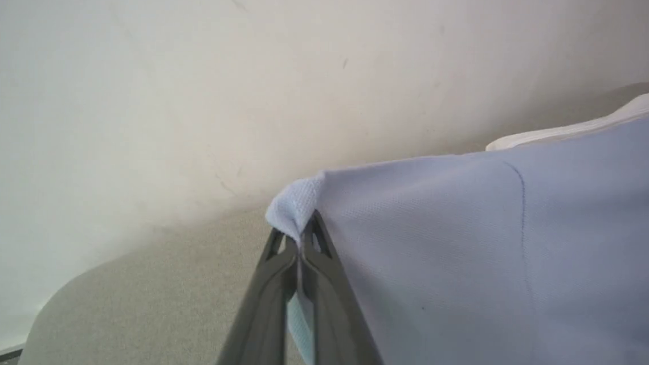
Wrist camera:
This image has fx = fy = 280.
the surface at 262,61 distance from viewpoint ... 34.9 centimetres.
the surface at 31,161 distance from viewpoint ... 35.5 centimetres.
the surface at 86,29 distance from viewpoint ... 27.2 centimetres.
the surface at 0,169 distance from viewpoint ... 35.0 centimetres.
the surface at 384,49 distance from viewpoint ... 38.1 centimetres.
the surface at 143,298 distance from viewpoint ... 31.4 centimetres.
